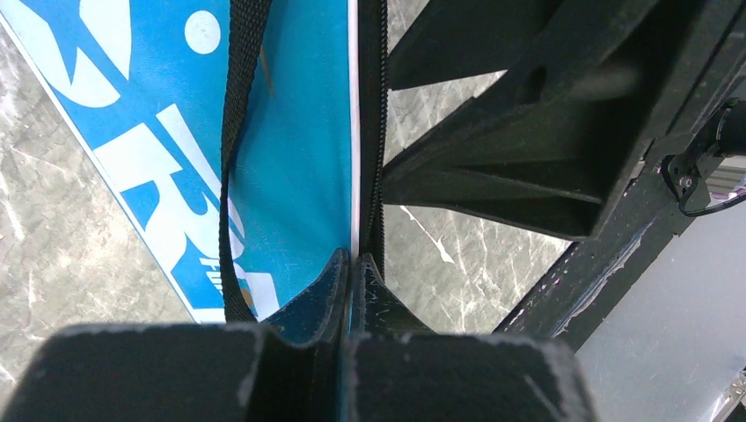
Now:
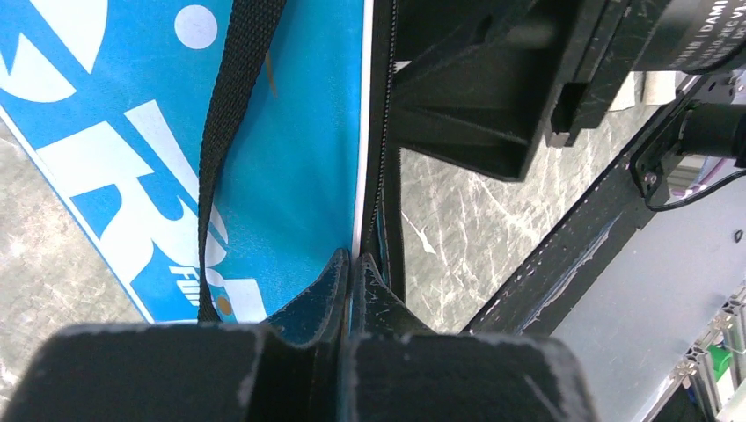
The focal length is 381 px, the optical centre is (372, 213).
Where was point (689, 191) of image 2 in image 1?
[733, 194]
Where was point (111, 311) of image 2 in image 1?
[145, 317]
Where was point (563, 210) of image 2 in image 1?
hidden
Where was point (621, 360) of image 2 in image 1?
[664, 374]
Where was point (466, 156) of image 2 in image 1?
moved
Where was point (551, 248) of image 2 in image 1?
[577, 256]
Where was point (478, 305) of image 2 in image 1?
[500, 315]
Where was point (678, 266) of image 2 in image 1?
[726, 275]
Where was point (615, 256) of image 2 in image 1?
[650, 264]
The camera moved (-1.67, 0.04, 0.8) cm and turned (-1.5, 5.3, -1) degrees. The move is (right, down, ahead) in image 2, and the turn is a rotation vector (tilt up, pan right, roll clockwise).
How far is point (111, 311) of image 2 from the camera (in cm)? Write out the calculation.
In image 1: (145, 317)
Lens distortion: small
Corrected for the turn = (145, 317) rotated by (1.5, -5.3, 1) degrees = (94, 308)
Disparity in x = 94 - 111 = -17 px
Pixels from centre = 94 - 372 = -278 px
Depth = (focal length * move right - pixels from centre * move ahead) / disparity = (381 * (-1.67) - (-278) * 0.8) / (-17) = (-636.27 - (-222.4)) / (-17) = -413.87 / (-17) = 24.3 cm
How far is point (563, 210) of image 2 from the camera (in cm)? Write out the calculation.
In image 1: hidden, so can't triangulate
Depth by eye: about 42.9 cm
